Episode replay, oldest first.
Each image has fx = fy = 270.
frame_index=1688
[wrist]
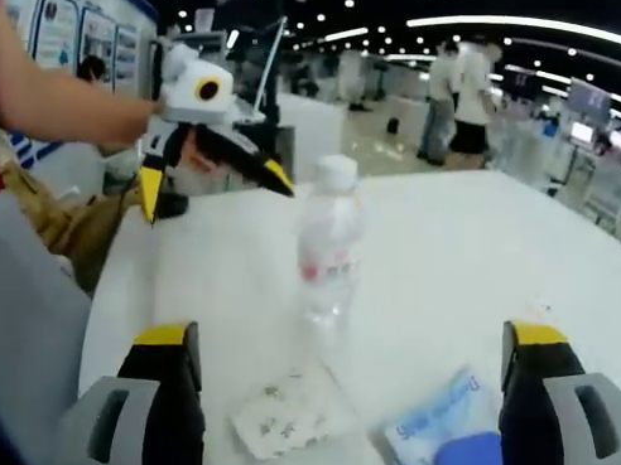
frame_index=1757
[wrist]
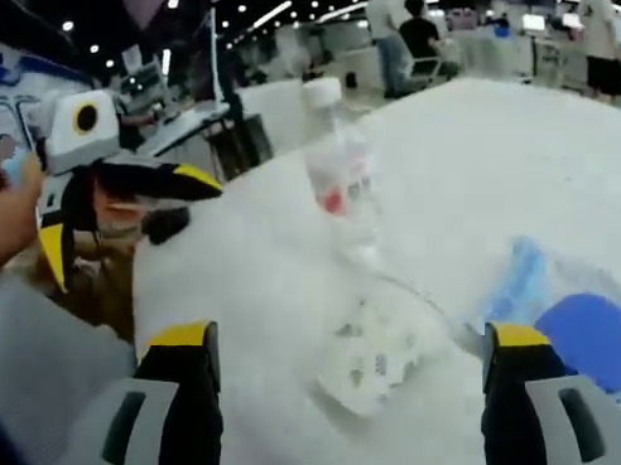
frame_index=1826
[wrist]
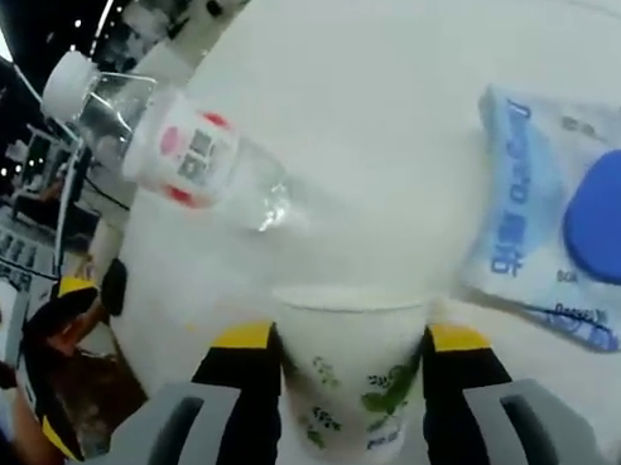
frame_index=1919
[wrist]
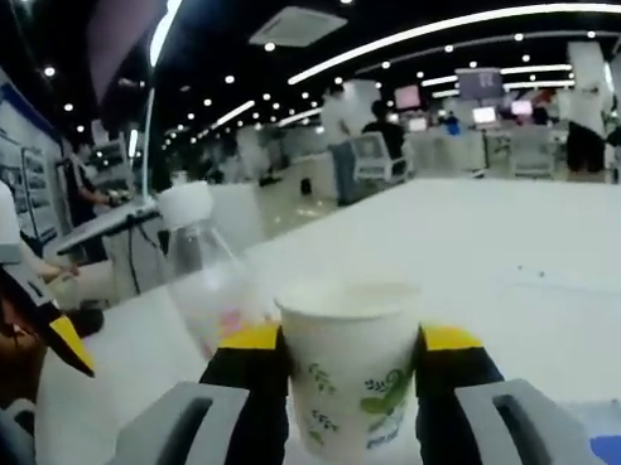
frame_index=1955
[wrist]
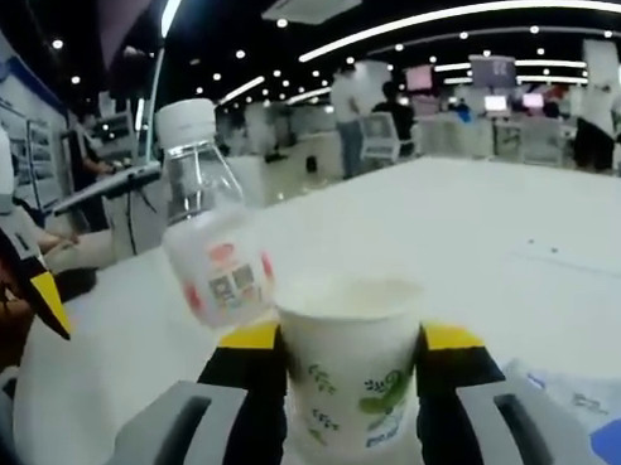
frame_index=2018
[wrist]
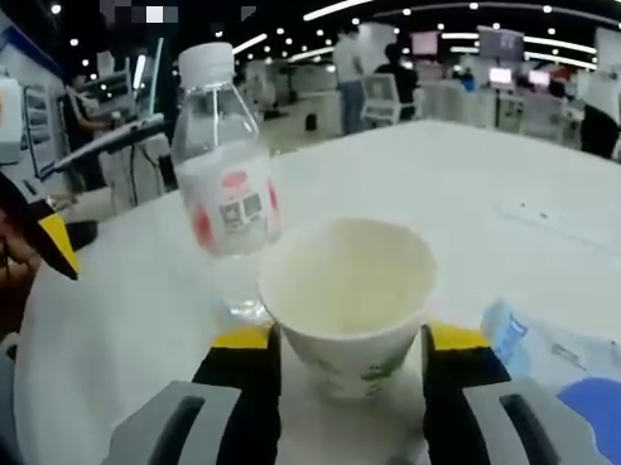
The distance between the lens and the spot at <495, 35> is 1789 millimetres.
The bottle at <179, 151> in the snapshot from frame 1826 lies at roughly 116 millimetres from the camera.
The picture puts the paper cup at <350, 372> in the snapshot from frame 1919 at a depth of 82 millimetres.
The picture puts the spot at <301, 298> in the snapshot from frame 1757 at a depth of 261 millimetres.
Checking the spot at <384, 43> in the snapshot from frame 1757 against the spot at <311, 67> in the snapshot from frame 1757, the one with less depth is the spot at <384, 43> in the snapshot from frame 1757.
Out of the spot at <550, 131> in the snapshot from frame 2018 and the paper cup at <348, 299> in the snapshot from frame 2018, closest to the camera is the paper cup at <348, 299> in the snapshot from frame 2018.
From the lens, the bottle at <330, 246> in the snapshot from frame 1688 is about 221 millimetres away.
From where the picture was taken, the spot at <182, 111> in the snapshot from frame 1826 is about 111 millimetres away.
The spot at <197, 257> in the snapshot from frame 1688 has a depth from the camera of 372 millimetres.
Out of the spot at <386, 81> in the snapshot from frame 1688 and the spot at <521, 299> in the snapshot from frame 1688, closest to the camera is the spot at <521, 299> in the snapshot from frame 1688.
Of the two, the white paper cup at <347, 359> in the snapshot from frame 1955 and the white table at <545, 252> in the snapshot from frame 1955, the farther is the white table.
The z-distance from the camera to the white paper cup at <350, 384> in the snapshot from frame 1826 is 83 millimetres.
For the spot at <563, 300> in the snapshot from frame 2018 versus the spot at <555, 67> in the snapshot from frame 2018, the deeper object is the spot at <555, 67> in the snapshot from frame 2018.
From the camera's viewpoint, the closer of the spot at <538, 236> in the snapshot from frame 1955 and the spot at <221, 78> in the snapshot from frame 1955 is the spot at <538, 236> in the snapshot from frame 1955.
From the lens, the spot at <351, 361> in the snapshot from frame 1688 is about 244 millimetres away.
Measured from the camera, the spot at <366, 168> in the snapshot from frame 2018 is 442 millimetres away.
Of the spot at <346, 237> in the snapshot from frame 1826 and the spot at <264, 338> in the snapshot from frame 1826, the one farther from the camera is the spot at <346, 237> in the snapshot from frame 1826.
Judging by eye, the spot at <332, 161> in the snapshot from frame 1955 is 4659 millimetres from the camera.
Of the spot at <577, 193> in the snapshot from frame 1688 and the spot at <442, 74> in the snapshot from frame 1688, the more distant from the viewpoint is the spot at <442, 74> in the snapshot from frame 1688.
